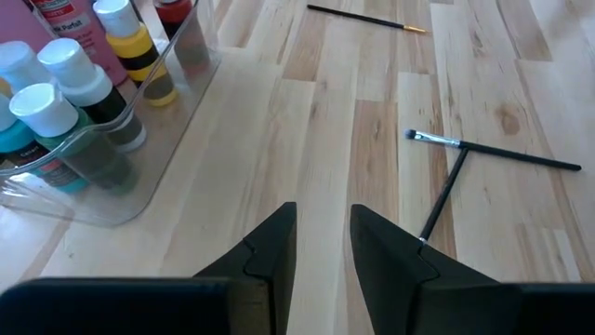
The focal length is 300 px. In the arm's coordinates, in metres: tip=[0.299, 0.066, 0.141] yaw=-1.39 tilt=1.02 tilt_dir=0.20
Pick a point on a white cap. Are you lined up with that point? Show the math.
White cap: pixel (40, 106)
Going straight down, the gripper lands at: (320, 310)
Offset right in the image ≈ -0.163 m
Offset up in the image ≈ 0.086 m
Image right, in the arm's axes = (cos(yaw), sin(yaw)) = (cos(-1.39), sin(-1.39)) = (0.180, -0.984)
Image up, in the arm's axes = (-sin(yaw), cos(yaw)) = (0.984, 0.180)
Move = offset right · image right + offset up · image up = -0.163 · (0.180, -0.984) + 0.086 · (0.984, 0.180) = (0.055, 0.176) m
Target = tip + move = (0.299, 0.066) + (0.055, 0.176) = (0.354, 0.242) m
Length of the move = √(0.055² + 0.176²) = 0.184 m
Lined up (within 0.02 m)? 0.184 ≥ 0.02, so no
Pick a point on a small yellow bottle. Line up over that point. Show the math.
Small yellow bottle: pixel (128, 37)
Going straight down, the gripper lands at: (320, 310)
Offset right in the image ≈ -0.152 m
Offset up in the image ≈ 0.187 m
Image right, in the arm's axes = (cos(yaw), sin(yaw)) = (cos(-1.39), sin(-1.39)) = (0.180, -0.984)
Image up, in the arm's axes = (-sin(yaw), cos(yaw)) = (0.984, 0.180)
Move = offset right · image right + offset up · image up = -0.152 · (0.180, -0.984) + 0.187 · (0.984, 0.180) = (0.157, 0.183) m
Target = tip + move = (0.299, 0.066) + (0.157, 0.183) = (0.456, 0.249) m
Length of the move = √(0.157² + 0.183²) = 0.241 m
Lined up before moving (within 0.02 m)? 0.241 ≥ 0.02, so no
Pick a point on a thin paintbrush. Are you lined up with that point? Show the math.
Thin paintbrush: pixel (344, 14)
Going straight down, the gripper lands at: (320, 310)
Offset right in the image ≈ 0.046 m
Offset up in the image ≈ 0.348 m
Image right, in the arm's axes = (cos(yaw), sin(yaw)) = (cos(-1.39), sin(-1.39)) = (0.180, -0.984)
Image up, in the arm's axes = (-sin(yaw), cos(yaw)) = (0.984, 0.180)
Move = offset right · image right + offset up · image up = 0.046 · (0.180, -0.984) + 0.348 · (0.984, 0.180) = (0.351, 0.017) m
Target = tip + move = (0.299, 0.066) + (0.351, 0.017) = (0.650, 0.083) m
Length of the move = √(0.351² + 0.017²) = 0.351 m
Lined up (within 0.02 m)? 0.351 ≥ 0.02, so no
